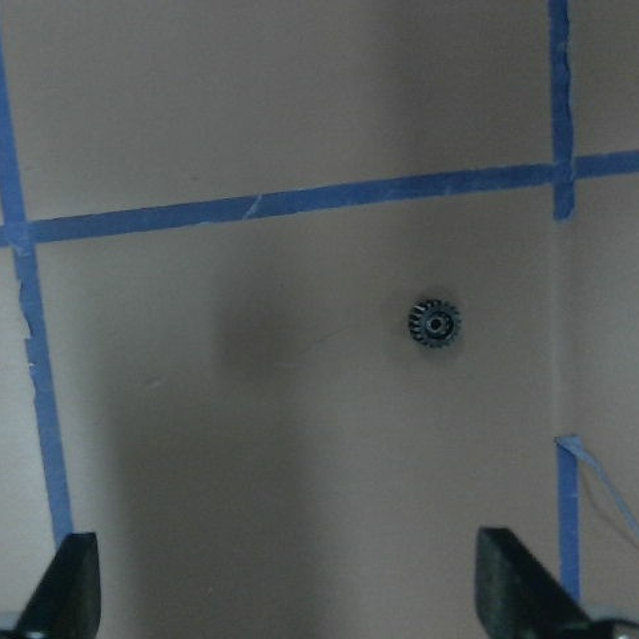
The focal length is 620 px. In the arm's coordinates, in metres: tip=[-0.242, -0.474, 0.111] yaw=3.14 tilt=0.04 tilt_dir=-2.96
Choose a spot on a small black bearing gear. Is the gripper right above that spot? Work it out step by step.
Small black bearing gear: pixel (434, 318)
Where the gripper would land: (252, 416)
Offset right in the picture ≈ 0.083 m
Offset up in the picture ≈ 0.044 m
Picture right, in the arm's axes = (cos(yaw), sin(yaw)) = (cos(3.14), sin(3.14)) = (-1.000, 0.002)
Picture up, in the arm's axes = (-sin(yaw), cos(yaw)) = (-0.002, -1.000)
Move = offset right × picture right + offset up × picture up = 0.083 × (-1.000, 0.002) + 0.044 × (-0.002, -1.000) = (-0.083, -0.044) m
New position = tip + move = (-0.242, -0.474) + (-0.083, -0.044) = (-0.325, -0.518) m
Length of the move = √((-0.083)² + (-0.044)²) = 0.094 m
Lined up (within 0.02 m)? 0.094 ≥ 0.02, so no
